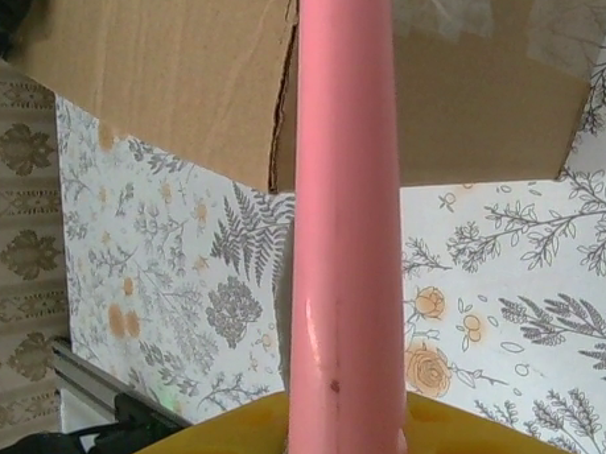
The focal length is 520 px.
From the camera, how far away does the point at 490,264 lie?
24.8 centimetres

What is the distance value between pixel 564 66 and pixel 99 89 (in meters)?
0.17

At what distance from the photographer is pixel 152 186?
0.49 meters

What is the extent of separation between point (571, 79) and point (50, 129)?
703 mm

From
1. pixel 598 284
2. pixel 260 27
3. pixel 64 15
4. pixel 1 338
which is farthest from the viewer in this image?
pixel 1 338

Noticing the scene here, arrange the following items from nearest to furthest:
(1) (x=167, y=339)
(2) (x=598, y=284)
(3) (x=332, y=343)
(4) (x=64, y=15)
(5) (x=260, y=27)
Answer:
1. (3) (x=332, y=343)
2. (5) (x=260, y=27)
3. (4) (x=64, y=15)
4. (2) (x=598, y=284)
5. (1) (x=167, y=339)

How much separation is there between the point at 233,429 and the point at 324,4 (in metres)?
0.06

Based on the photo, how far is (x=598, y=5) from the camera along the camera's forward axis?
0.19 metres

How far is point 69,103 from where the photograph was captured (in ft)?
2.06

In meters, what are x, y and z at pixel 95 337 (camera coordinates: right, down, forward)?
(-0.245, 0.131, 0.628)

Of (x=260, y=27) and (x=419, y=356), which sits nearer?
(x=260, y=27)

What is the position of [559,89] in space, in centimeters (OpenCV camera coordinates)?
(9.9, -5.3, 19.2)

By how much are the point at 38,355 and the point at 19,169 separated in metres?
0.26

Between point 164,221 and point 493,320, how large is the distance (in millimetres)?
324

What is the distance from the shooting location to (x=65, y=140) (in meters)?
0.64

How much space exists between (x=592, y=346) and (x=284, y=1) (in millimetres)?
198

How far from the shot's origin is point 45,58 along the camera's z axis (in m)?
0.20

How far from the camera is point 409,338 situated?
28.8 centimetres

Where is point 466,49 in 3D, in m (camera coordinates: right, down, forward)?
(0.049, -0.053, 0.150)

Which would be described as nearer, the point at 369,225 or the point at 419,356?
the point at 369,225

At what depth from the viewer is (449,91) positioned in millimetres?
153

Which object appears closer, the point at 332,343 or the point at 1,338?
the point at 332,343

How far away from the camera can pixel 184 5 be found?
0.13 meters
